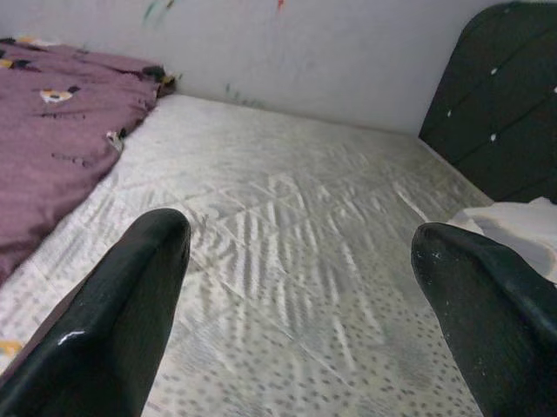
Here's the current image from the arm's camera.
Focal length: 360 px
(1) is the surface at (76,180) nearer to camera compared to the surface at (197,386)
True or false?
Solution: False.
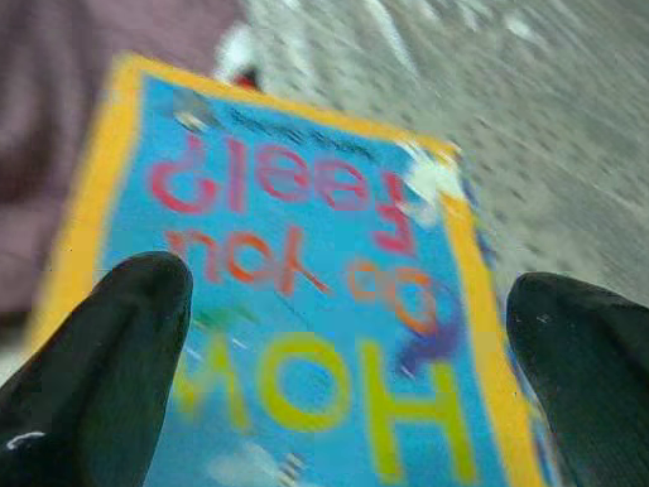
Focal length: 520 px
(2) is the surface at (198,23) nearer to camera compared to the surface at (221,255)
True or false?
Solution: False.
